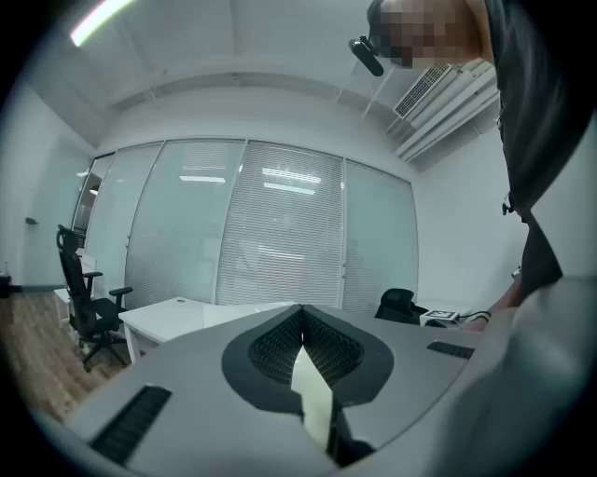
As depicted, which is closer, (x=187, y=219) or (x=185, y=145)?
(x=187, y=219)

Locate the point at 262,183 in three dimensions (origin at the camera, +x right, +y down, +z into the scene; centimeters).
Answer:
(-33.4, -49.5, 120.6)

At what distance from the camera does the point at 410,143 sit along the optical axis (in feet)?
4.294

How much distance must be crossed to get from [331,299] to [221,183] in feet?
4.655

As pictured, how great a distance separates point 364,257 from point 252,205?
1.118m

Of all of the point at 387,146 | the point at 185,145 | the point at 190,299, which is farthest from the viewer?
the point at 387,146

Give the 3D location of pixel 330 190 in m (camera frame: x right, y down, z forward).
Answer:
(0.302, -0.457, 1.310)

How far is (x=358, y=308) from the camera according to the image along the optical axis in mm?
1156

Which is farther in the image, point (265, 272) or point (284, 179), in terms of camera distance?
point (284, 179)

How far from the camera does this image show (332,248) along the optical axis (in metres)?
1.214

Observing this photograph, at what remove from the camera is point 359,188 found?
1.370 m

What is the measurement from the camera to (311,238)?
1195mm

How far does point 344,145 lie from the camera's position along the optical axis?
1.437m

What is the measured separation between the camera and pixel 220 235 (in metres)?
1.071

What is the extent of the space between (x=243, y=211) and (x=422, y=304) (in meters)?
2.150

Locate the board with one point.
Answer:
(313, 396)

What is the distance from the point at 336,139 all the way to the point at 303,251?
4.465 ft

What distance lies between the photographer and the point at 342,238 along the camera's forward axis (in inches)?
48.91
